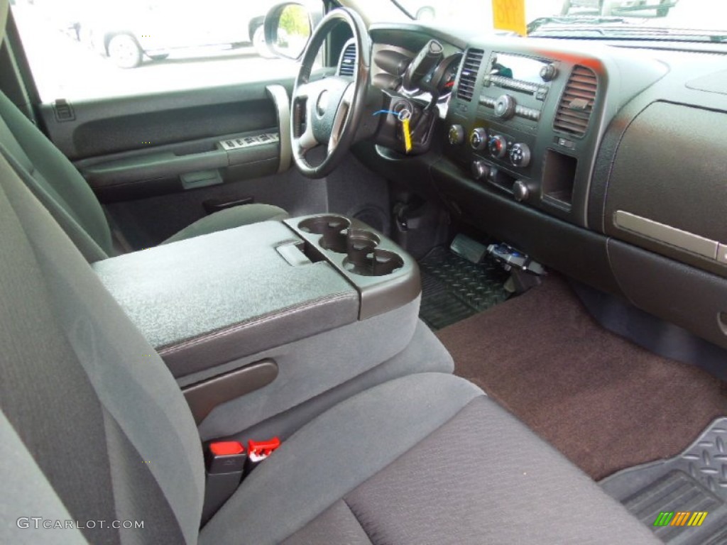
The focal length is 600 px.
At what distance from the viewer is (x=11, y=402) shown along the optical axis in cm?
35

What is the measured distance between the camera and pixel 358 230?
3.81ft

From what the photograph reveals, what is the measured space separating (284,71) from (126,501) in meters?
1.88

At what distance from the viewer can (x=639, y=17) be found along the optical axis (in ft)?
4.99

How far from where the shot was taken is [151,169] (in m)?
1.89

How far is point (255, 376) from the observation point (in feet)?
2.81

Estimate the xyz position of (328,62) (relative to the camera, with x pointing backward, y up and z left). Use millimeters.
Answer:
(-2139, 746, 124)

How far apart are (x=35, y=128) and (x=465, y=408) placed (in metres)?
1.06

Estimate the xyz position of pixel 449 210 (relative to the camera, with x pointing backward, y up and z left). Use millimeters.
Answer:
(-1961, 202, -278)

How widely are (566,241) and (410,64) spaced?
644 mm

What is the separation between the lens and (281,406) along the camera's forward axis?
0.91 m

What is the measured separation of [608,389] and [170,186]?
1447mm

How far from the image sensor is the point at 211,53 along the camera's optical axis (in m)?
2.17

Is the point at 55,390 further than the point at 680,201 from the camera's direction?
No

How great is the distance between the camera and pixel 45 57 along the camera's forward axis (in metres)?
1.79

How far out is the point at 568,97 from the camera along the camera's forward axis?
1272mm

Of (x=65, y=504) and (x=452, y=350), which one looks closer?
(x=65, y=504)

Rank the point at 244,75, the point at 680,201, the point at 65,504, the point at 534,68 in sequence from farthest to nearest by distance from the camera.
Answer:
1. the point at 244,75
2. the point at 534,68
3. the point at 680,201
4. the point at 65,504

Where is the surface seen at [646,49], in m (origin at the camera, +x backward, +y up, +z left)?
(-1.37, 0.50, -0.64)

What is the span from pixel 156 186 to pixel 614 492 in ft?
5.09

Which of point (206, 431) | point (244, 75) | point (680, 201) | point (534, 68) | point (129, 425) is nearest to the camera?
point (129, 425)

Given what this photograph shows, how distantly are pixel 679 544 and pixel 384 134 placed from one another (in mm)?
1152

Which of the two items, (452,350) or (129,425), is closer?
(129,425)
